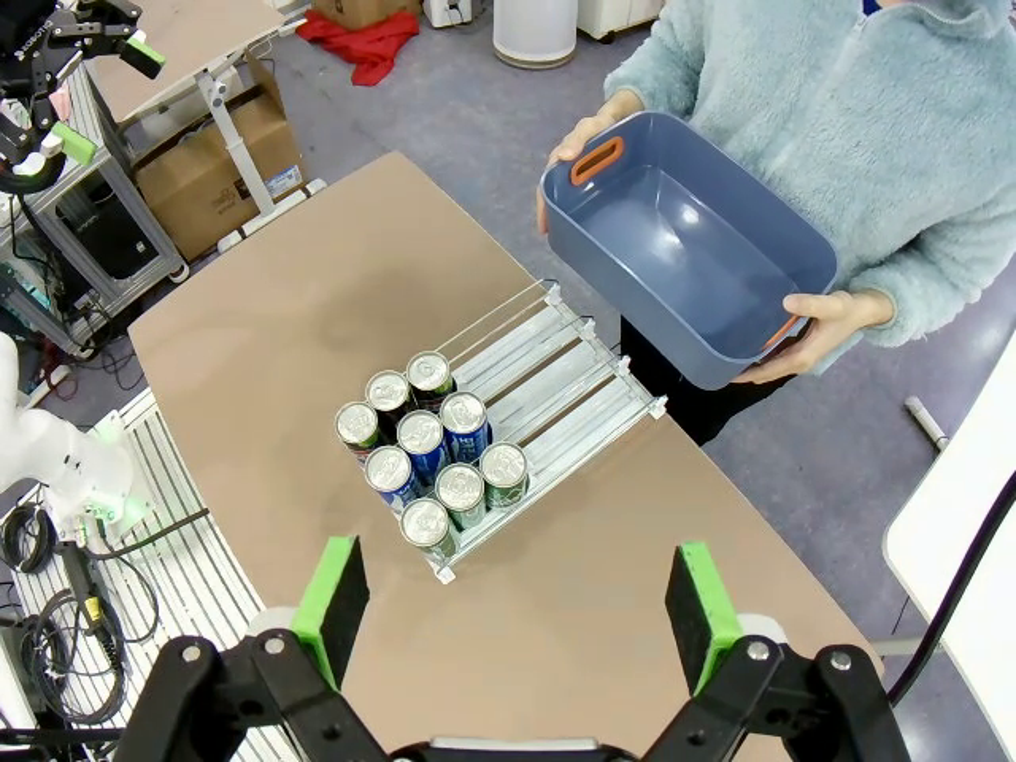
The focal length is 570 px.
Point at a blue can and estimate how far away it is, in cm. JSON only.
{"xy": [464, 413], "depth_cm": 63.1}
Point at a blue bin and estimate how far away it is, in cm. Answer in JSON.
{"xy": [669, 229], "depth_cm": 63.4}
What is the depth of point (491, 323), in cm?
83.8
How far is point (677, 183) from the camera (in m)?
0.632
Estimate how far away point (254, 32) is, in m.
1.266
